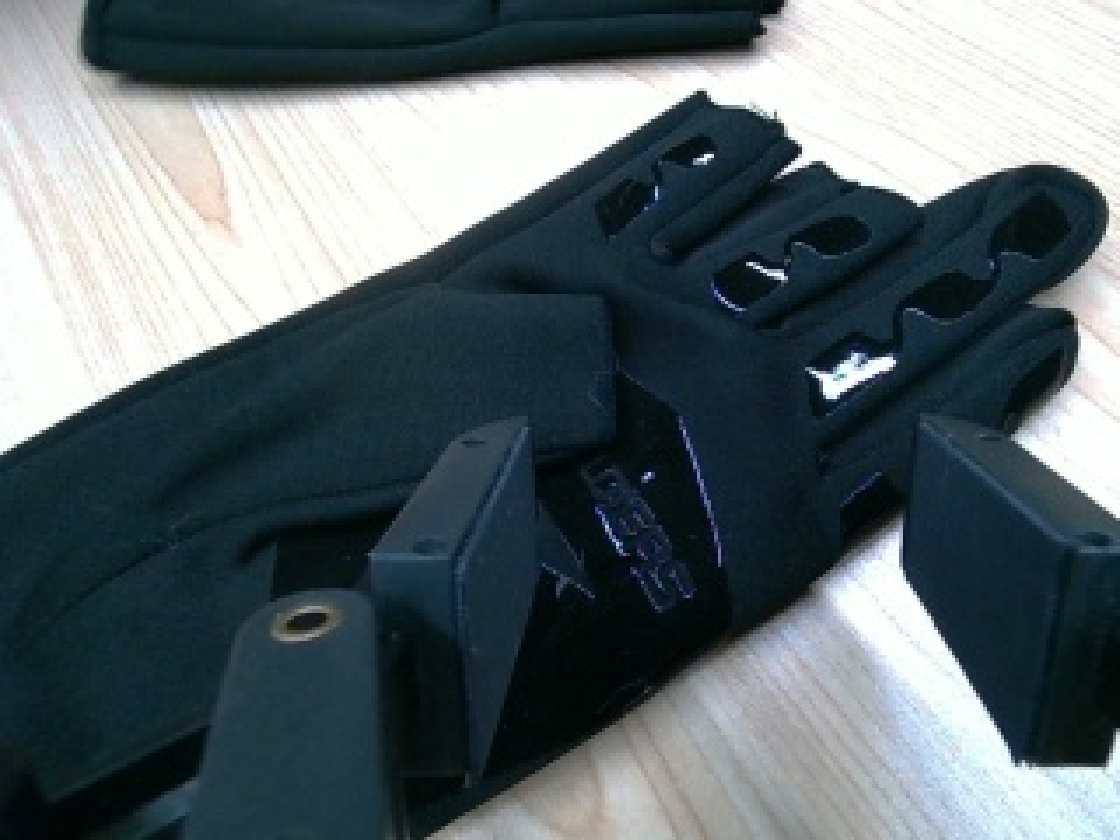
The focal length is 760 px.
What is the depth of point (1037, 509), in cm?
7.1
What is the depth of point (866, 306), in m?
0.147
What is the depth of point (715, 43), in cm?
20.0
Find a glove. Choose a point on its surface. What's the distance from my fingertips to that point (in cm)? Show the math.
Where the fingertips would meet: at (716, 464), depth: about 11.2 cm
Glove: at (166, 40), depth: about 20.1 cm
Forward = object depth - fingertip depth = 20.1 - 11.2 = 8.9 cm
Right of the fingertips: about -13.9 cm
Down from the fingertips: about -10.7 cm
Straight-line distance = sqrt(forward^2 + right^2 + down^2) = sqrt(8.9^2 + (-13.9)^2 + (-10.7)^2) = 19.7 cm
